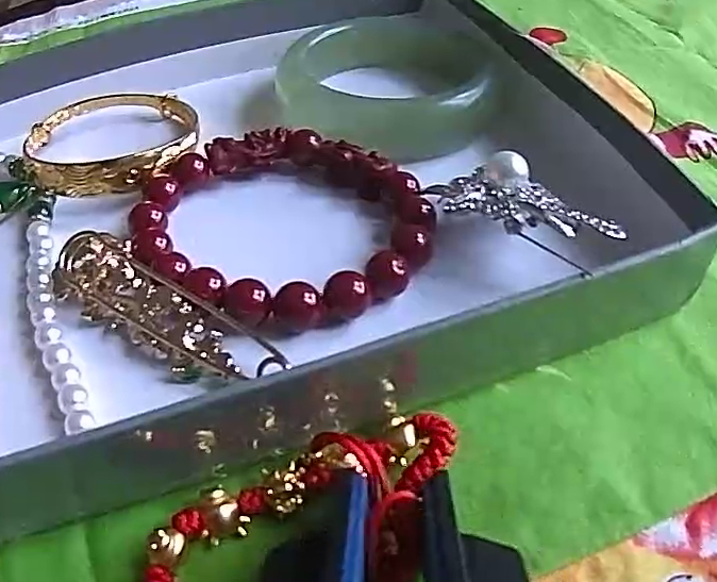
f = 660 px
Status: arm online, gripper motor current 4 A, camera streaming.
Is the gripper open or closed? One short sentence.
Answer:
The gripper is partly open, with red cord between its jaws.
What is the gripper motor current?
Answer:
4 A
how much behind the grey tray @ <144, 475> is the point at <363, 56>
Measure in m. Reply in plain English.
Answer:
That's about 0.124 meters.
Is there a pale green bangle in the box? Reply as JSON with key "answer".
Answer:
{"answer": "yes"}
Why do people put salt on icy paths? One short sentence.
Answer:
Salt lowers the freezing point of water, so it helps the ice melt.
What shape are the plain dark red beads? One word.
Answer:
Round
